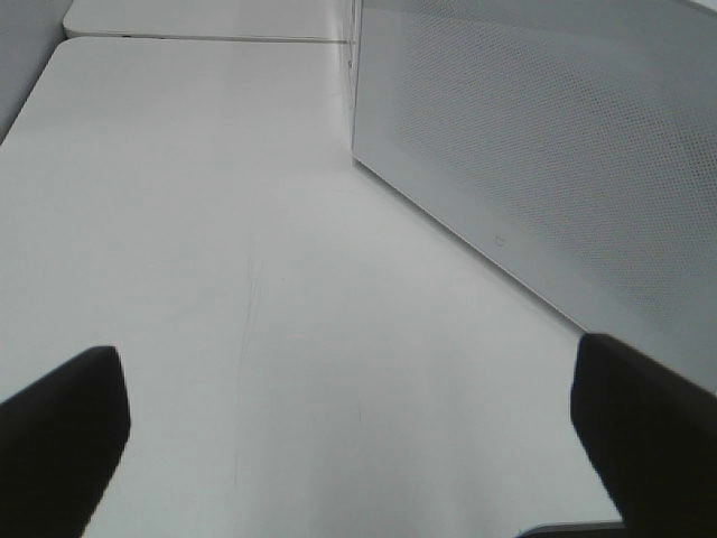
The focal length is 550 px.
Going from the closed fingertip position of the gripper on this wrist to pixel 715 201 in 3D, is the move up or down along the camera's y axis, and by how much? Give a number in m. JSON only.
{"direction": "up", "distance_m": 0.055}

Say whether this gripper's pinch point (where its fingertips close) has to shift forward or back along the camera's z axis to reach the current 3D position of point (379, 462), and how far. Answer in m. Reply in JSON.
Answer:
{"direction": "forward", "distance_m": 0.247}

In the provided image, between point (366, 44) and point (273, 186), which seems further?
point (273, 186)

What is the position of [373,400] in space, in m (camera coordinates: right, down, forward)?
(0.012, 0.112, 0.397)

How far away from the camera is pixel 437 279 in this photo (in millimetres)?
472

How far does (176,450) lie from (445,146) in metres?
0.30

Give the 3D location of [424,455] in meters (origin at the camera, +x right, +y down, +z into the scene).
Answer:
(0.045, 0.141, 0.372)

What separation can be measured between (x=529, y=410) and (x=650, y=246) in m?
0.14

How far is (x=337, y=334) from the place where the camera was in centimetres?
43.3

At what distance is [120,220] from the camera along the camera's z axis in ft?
1.65

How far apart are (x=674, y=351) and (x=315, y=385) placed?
9.78 inches

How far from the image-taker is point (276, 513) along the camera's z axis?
0.34m

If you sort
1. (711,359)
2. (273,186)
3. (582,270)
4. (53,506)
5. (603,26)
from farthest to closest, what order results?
(273,186) > (582,270) > (711,359) > (603,26) > (53,506)

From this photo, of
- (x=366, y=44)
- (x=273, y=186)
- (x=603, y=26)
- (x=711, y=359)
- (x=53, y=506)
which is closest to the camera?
(x=53, y=506)

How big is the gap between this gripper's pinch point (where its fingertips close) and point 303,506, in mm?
265

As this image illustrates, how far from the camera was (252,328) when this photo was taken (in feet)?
1.42

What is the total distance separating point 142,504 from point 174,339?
119 mm

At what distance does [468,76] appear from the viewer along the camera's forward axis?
0.40 meters

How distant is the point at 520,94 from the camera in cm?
37.0

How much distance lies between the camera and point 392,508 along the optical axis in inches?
13.74

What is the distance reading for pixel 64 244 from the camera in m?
0.48

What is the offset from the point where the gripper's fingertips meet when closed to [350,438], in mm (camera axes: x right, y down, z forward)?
(-4, 100, 256)

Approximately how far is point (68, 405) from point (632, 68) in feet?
1.04

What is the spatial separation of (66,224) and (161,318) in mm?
145

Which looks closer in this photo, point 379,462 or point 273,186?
point 379,462

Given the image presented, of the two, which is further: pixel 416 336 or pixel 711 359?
pixel 416 336

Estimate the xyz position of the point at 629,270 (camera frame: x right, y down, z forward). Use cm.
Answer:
(18.2, 1.7, 37.2)
